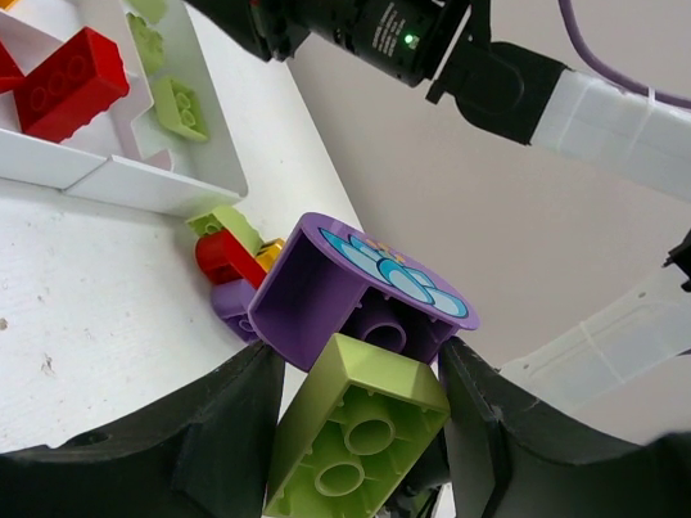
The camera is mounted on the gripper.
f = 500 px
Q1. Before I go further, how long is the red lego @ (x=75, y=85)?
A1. 6.8 centimetres.

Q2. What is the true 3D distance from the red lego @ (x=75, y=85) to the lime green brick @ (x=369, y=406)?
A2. 25.5 centimetres.

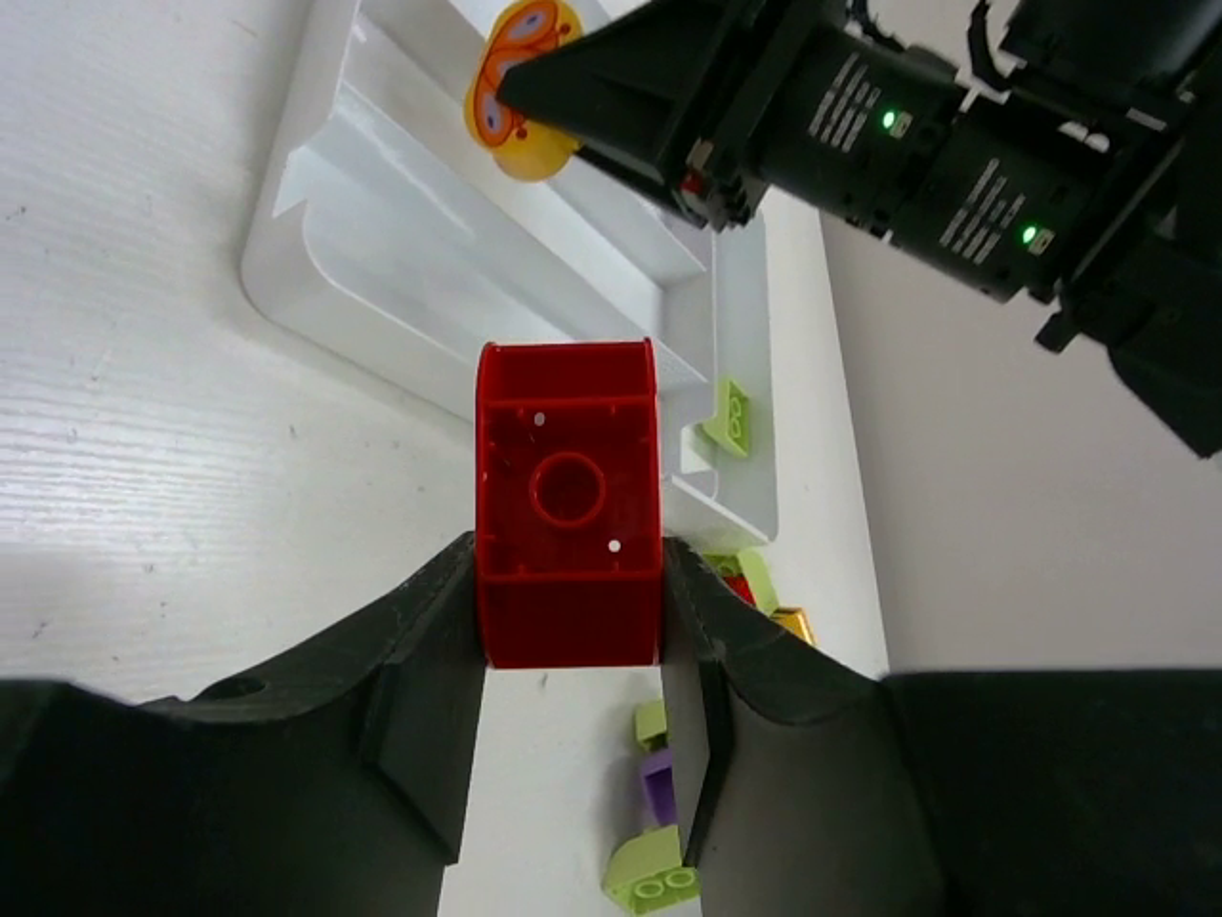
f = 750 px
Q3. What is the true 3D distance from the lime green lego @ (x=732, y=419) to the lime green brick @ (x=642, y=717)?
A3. 20.6 centimetres.

